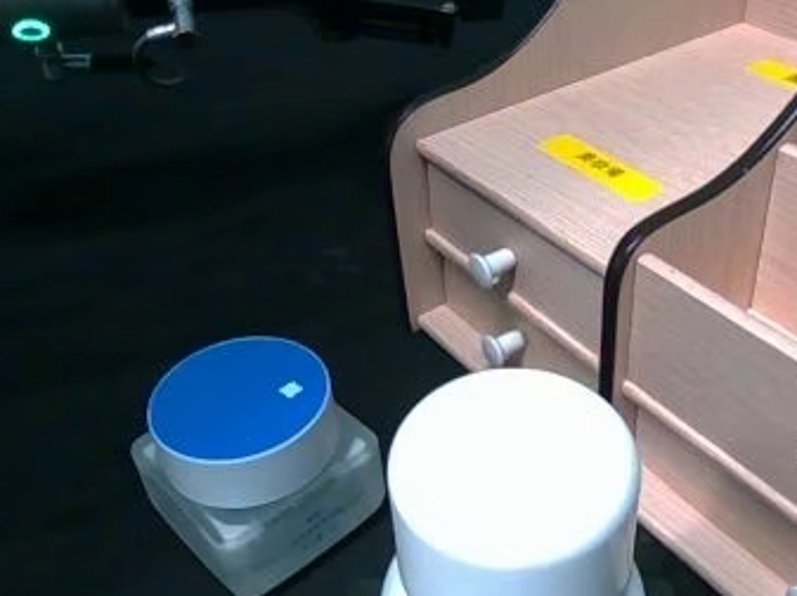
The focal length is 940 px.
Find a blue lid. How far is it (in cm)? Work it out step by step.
Location: (240, 398)
Endpoints: (150, 423), (328, 374)
Apparent size = √((328 − 150)² + (423 − 374)²) = 185 px
Actual size ≈ 5.3 cm
Distance = focal length × actual size ÷ apparent size = 940 × 5.3 ÷ 185 = 26.9 cm
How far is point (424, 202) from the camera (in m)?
0.345
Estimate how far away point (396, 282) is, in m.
0.407
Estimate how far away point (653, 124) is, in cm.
33.7
